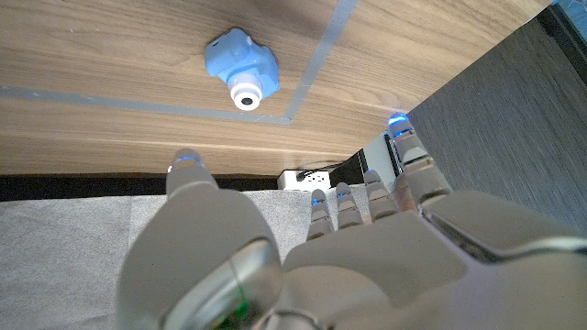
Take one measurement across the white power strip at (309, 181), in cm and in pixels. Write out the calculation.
Physical size: about 14.8 cm
Opposite edges: (278, 181), (329, 181)
Size in the image = 329 - 278 = 51 px
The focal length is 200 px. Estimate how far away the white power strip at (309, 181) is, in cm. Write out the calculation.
Distance from the camera = focal length * physical size / size in the image = 200 * 14.8 / 51 = 58.0 cm
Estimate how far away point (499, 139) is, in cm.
119.4
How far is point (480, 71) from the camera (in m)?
1.316
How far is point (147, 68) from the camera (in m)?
0.229
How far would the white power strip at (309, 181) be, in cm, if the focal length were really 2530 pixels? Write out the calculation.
Distance from the camera = focal length * physical size / size in the image = 2530 * 14.8 / 51 = 734.2 cm
